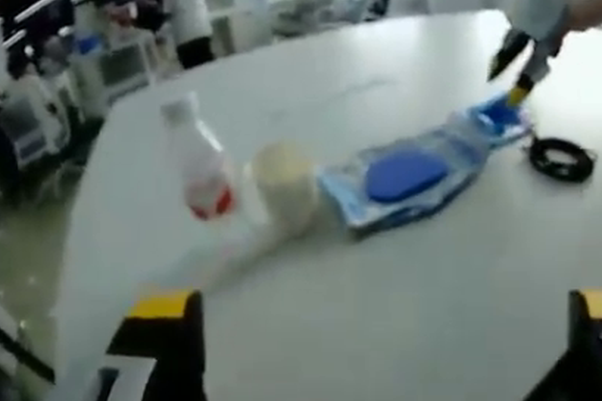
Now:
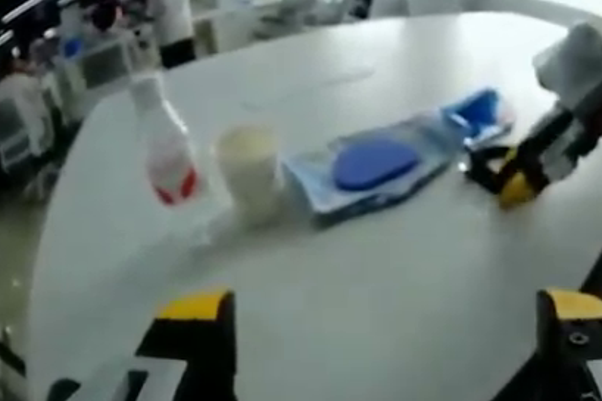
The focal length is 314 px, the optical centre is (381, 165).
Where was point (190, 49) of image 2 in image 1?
[207, 46]
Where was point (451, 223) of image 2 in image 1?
[481, 234]
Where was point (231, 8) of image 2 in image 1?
[248, 5]
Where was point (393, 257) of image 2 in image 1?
[427, 269]
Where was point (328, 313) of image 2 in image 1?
[366, 324]
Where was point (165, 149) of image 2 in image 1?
[201, 168]
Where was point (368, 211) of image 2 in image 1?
[401, 224]
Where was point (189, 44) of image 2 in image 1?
[206, 42]
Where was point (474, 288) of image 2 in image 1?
[503, 298]
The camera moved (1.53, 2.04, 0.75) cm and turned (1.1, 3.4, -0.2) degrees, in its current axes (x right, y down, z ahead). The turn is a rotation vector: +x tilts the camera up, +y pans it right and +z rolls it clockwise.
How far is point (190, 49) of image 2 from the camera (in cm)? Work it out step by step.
Match in image 1: (207, 46)
Lens distortion: too large to triangulate
Depth ~ 226.9 cm
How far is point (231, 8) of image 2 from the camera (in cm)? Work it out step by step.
Match in image 1: (248, 5)
Lens distortion: too large to triangulate
Depth ~ 264.9 cm
